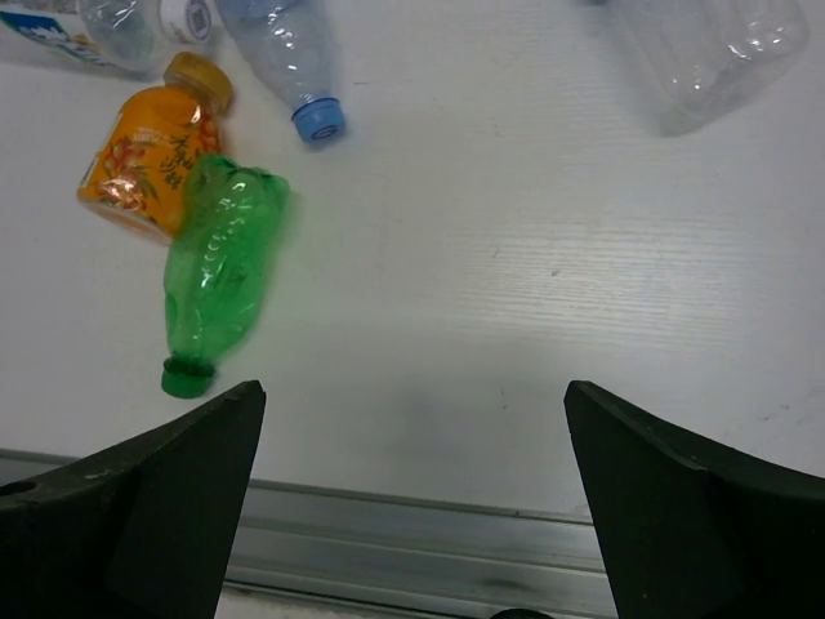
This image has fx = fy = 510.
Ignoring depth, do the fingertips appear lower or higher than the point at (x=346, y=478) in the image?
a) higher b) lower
a
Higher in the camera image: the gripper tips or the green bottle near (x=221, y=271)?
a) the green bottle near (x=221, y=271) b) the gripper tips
a
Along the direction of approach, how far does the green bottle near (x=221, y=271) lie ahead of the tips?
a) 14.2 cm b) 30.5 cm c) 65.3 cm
a
